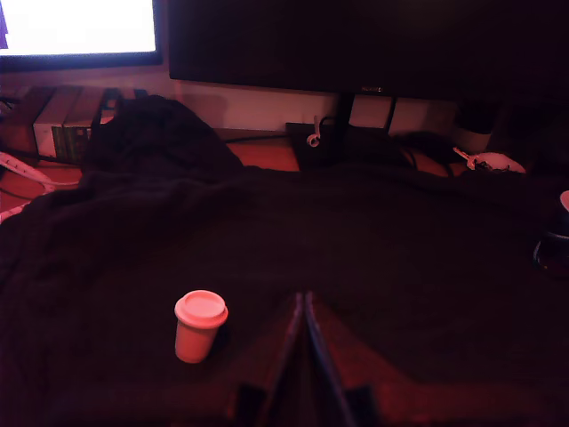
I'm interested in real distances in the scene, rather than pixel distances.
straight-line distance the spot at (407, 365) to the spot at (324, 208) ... 0.199 m
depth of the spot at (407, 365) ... 0.305 m
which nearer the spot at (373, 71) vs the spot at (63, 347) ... The spot at (63, 347)
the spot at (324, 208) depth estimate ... 0.455 m
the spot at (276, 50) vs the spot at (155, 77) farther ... The spot at (155, 77)
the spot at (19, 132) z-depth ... 0.455 m
